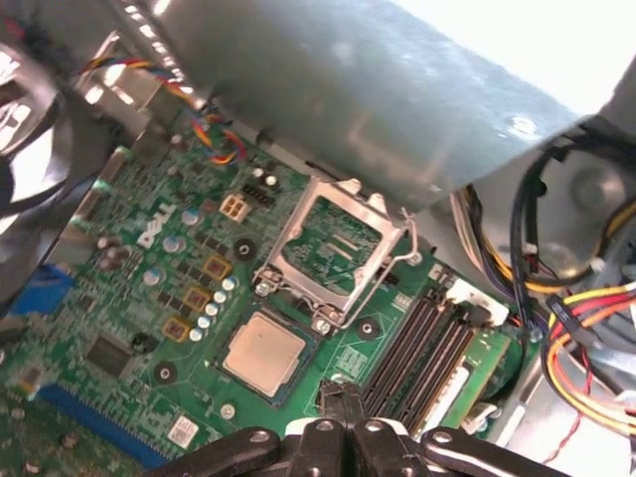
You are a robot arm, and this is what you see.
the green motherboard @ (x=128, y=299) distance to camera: 20.3 cm
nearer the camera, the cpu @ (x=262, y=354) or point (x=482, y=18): point (x=482, y=18)
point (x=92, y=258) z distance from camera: 20.4 cm
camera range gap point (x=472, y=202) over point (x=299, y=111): 4.1 cm
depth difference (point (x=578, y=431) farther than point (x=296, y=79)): 8.6 cm
